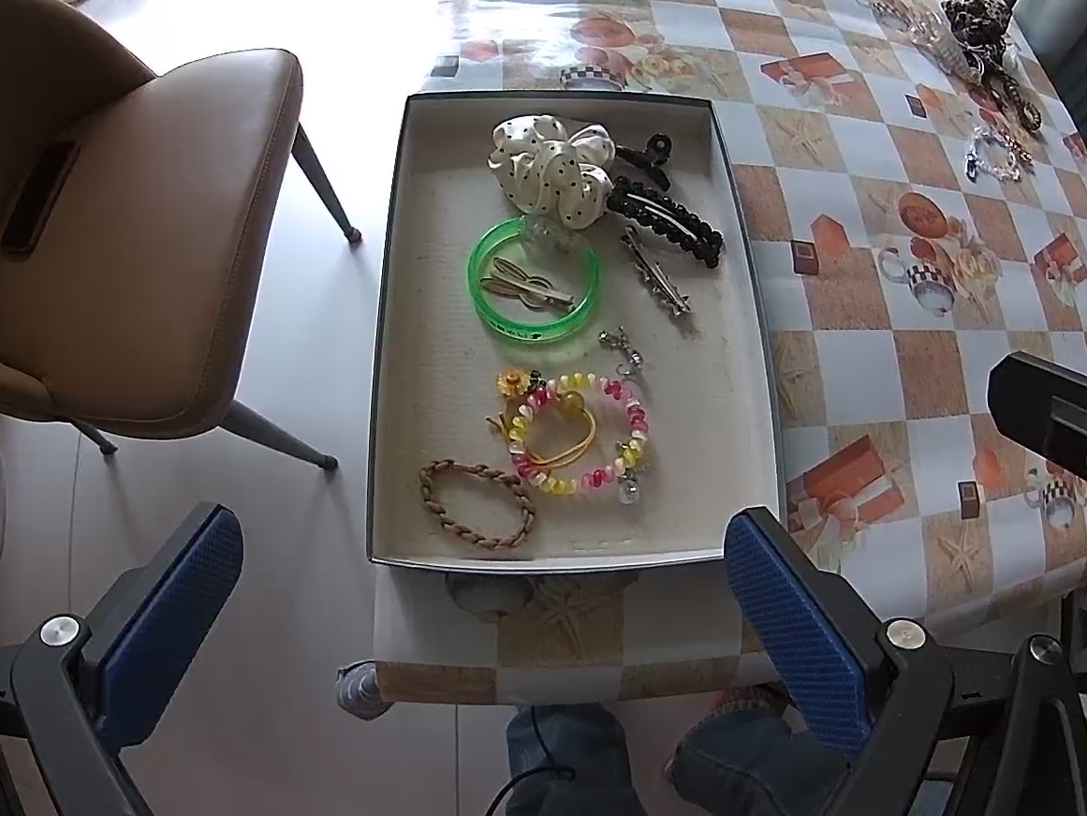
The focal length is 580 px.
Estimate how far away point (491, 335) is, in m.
0.330
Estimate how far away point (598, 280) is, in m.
0.339
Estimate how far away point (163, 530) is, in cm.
86.2
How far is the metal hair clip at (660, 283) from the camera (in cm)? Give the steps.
True span: about 6.3 cm
Edge pixels: (621, 232), (683, 314)
Apparent span = sqrt((683 - 621)^2 + (314 - 232)^2) = 103 px
Distance = focal length * true span / apparent span = 580 * 6.3 / 103 = 35.5 cm
